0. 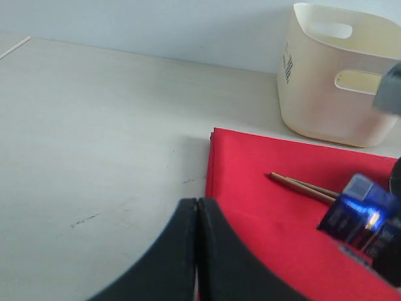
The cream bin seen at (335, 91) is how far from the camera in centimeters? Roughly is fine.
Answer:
Around 43 cm
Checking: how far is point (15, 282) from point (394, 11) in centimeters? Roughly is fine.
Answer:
Around 71 cm
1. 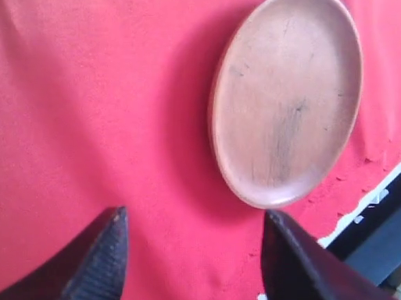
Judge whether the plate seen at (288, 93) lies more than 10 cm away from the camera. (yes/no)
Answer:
Yes
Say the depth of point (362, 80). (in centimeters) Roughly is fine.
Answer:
Around 31 cm
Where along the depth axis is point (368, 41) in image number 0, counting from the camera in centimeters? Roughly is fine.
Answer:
Around 60 cm
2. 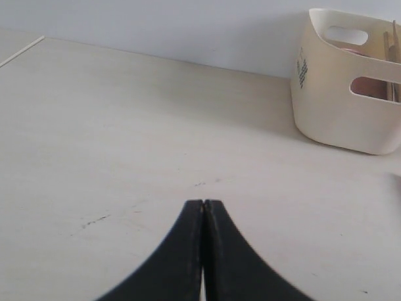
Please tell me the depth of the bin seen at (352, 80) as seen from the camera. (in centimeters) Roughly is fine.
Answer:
Around 41 cm
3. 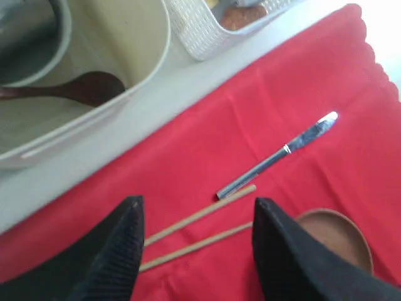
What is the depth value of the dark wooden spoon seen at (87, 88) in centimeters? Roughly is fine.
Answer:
Around 29 cm
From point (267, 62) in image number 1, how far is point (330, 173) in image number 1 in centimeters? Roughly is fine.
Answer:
Around 13 cm
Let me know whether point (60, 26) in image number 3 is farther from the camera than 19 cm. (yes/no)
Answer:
Yes
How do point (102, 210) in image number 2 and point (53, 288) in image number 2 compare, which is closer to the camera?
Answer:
Point (53, 288) in image number 2
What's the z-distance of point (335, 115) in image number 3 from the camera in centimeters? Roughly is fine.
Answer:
Around 43 cm
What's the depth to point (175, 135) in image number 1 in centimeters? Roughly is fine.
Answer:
Around 22 cm
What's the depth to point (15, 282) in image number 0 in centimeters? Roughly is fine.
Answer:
Around 27 cm
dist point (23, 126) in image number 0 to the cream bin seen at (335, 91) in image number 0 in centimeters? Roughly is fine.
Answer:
Around 42 cm
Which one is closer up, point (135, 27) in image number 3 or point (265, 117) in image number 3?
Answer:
Point (135, 27) in image number 3
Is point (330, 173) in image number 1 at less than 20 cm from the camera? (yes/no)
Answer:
No
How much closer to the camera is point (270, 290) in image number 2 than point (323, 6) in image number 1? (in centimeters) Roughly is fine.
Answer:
19 cm
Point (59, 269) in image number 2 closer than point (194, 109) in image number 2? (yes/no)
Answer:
Yes
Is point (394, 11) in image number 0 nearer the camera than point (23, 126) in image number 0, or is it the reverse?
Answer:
Point (23, 126) in image number 0
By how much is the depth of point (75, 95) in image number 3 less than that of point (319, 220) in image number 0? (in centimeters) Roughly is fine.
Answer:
7 cm
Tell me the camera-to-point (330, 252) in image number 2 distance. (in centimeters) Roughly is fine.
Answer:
Around 33 cm
